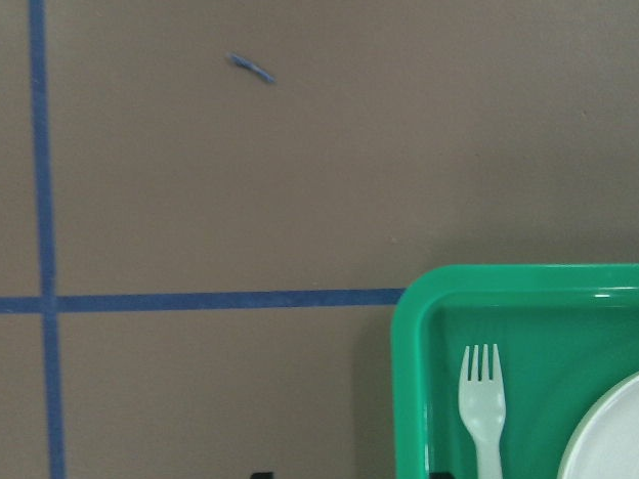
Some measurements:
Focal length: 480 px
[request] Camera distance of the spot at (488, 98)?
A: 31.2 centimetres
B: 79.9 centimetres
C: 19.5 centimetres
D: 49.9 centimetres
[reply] A
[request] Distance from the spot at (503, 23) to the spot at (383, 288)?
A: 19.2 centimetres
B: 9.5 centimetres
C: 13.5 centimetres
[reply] A
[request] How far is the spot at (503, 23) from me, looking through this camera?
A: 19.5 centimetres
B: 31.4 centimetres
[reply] B
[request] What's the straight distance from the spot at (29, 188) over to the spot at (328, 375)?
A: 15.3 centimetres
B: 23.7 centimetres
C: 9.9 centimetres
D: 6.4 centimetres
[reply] B
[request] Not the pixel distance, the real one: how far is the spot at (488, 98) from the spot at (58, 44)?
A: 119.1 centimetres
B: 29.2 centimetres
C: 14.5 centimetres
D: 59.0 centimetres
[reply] B
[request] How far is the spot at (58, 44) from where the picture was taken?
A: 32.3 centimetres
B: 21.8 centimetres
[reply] A
